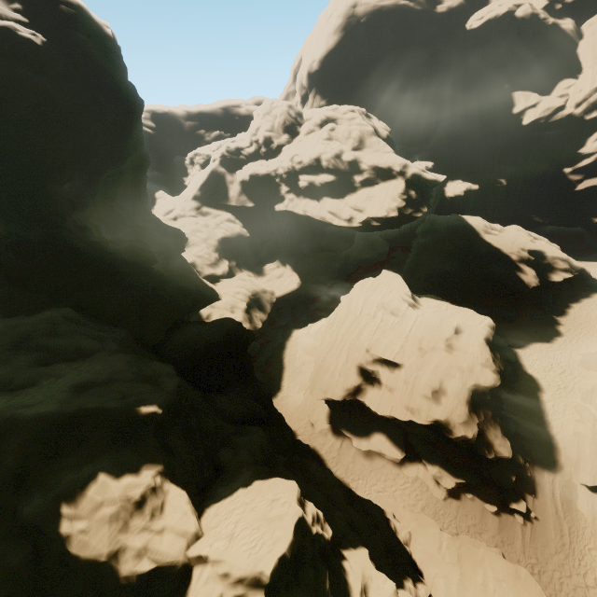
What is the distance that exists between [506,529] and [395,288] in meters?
20.3

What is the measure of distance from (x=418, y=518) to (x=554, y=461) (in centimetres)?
1163

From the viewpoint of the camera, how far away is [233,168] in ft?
167

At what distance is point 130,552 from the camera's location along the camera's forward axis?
32.6ft

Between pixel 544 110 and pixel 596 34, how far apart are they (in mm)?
13567

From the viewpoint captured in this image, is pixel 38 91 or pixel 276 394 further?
pixel 276 394

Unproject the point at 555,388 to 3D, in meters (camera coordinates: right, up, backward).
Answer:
(22.84, -8.00, -26.53)

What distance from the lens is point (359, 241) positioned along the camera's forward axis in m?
54.3

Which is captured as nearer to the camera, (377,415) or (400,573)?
(400,573)

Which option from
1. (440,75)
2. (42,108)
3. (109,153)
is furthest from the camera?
(440,75)

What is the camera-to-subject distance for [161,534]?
1049 cm

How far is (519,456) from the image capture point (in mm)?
21719

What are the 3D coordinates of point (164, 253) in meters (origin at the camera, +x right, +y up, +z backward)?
(-11.44, 3.86, -25.50)

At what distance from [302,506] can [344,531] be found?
3258 mm

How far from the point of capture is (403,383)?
23.5m

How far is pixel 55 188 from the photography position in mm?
19188

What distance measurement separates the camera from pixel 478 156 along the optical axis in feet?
204

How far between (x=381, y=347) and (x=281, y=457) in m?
13.0

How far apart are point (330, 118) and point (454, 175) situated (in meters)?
34.2

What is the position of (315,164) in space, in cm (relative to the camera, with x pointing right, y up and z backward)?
(243, 1886, -4206)

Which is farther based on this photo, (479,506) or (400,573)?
(479,506)

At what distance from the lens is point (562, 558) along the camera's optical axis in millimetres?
17938

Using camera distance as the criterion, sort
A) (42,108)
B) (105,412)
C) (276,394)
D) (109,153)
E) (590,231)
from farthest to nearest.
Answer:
(590,231) > (276,394) > (109,153) > (42,108) > (105,412)
